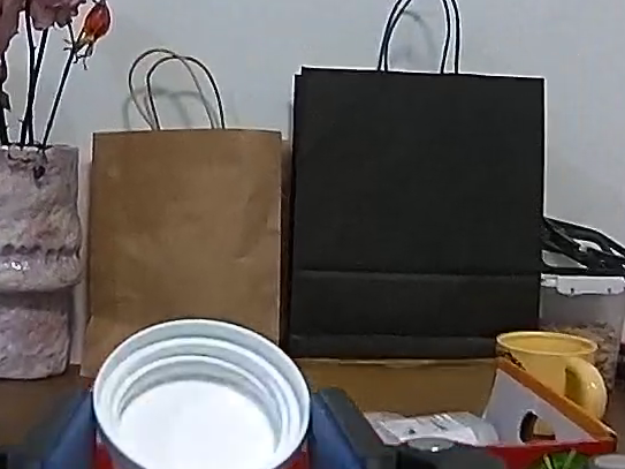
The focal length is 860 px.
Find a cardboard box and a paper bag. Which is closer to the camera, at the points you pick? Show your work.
Cardboard box: pixel (519, 414), depth ≈ 62.4 cm
Paper bag: pixel (181, 205), depth ≈ 89.8 cm
Depths: 62.4 < 89.8
Closer to the camera: cardboard box
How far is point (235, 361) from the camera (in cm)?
16.5
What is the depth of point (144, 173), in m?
0.91
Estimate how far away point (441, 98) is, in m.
0.83
